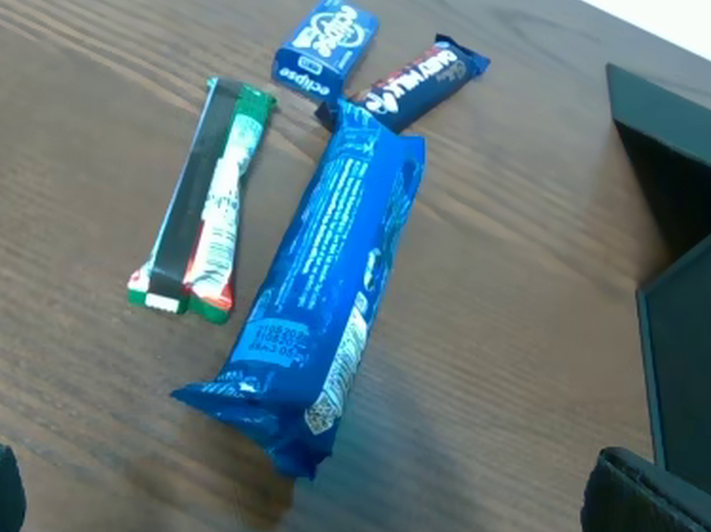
Q1. Towing the dark bar at pixel (416,82) and the long blue bar at pixel (321,290) away from the lens together, is the dark bar at pixel (416,82) the trailing one?
A1. no

Q2. Cropping away the lower part of the picture bit by bit, which of the dark bar at pixel (416,82) or the long blue bar at pixel (321,290) is the last to remain?
A2. the dark bar

